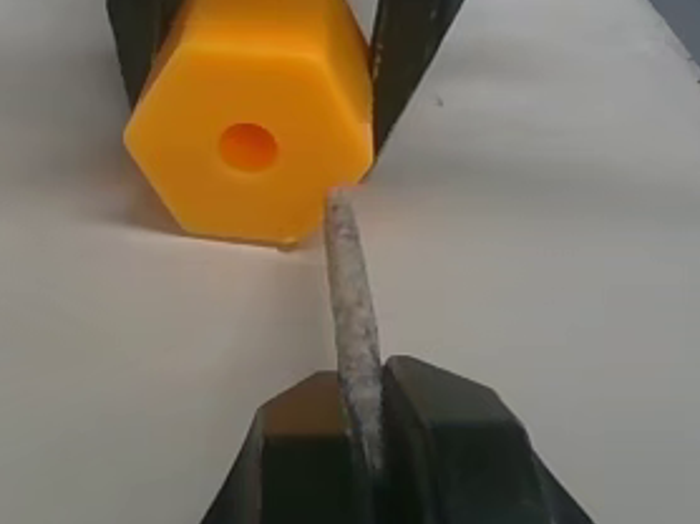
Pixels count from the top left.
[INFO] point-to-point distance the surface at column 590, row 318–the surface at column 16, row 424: 7cm
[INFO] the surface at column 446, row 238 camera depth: 14cm
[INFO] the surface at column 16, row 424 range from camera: 11cm
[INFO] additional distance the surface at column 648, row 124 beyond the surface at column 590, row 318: 4cm
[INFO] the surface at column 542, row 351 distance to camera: 13cm
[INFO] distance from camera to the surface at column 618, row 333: 13cm
